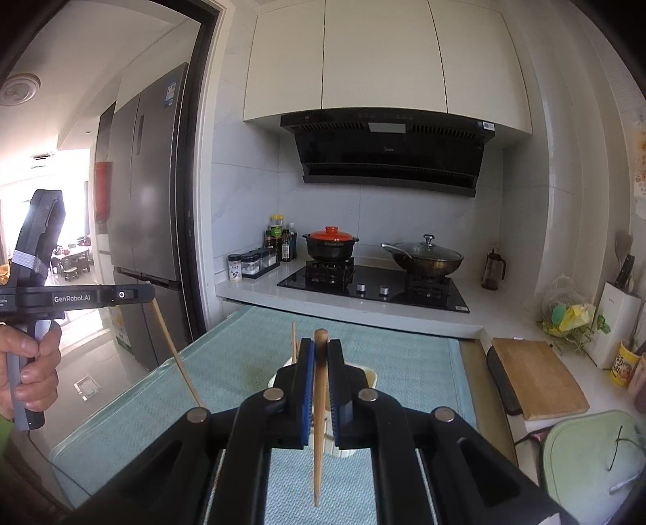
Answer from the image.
Can you tell how far pixel <405, 356> is from the camera (centimeters)? Just the number.
63.8
Looking at this photo, what's the depth of pixel <372, 220> (centimeters)? Just the number.
125.3
Estimate the distance between the camera and pixel <343, 137>. Measure in centimeters. Just the number.
98.5
Need the farther of pixel <460, 124> and pixel <292, 89> from the camera.
pixel <292, 89>
What's the depth of pixel <174, 91> in this frame (centimeters)? Just the number.
72.1
Estimate the real-world distance between pixel <503, 177> and pixel <174, 91>. Measure in centimeters. Just the number.
163.2
